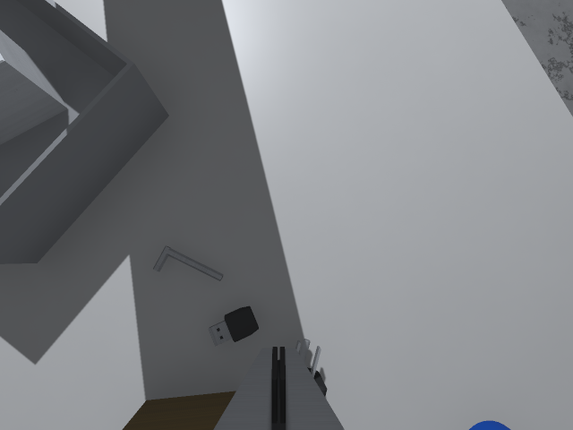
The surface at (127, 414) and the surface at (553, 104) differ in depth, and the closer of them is the surface at (127, 414).
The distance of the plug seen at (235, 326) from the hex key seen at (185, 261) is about 5.3 cm.
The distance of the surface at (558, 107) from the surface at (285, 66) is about 21.4 cm.
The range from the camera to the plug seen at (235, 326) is 21.2 cm.
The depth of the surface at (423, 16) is 26.0 cm.
